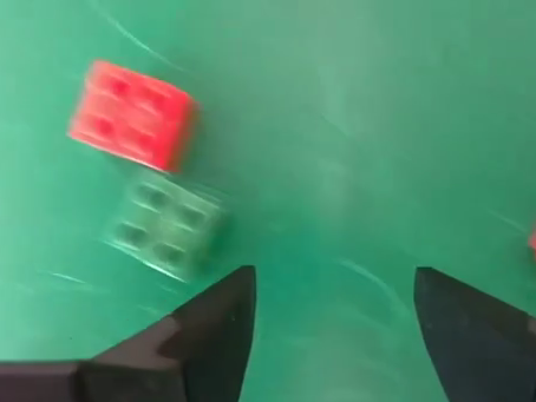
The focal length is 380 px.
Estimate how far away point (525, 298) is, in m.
0.178
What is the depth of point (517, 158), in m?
0.176
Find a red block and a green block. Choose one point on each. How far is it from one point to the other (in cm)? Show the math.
Red block: at (135, 112), depth ≈ 14.9 cm
Green block: at (163, 231), depth ≈ 15.3 cm
Gap across the image ≈ 4.8 cm
Depth gap = 15.3 - 14.9 = 0.4 cm
Distance = sqrt(gap across the image^2 + depth gap^2) = sqrt(4.8^2 + 0.4^2) = 4.8 cm
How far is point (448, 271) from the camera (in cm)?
17.6
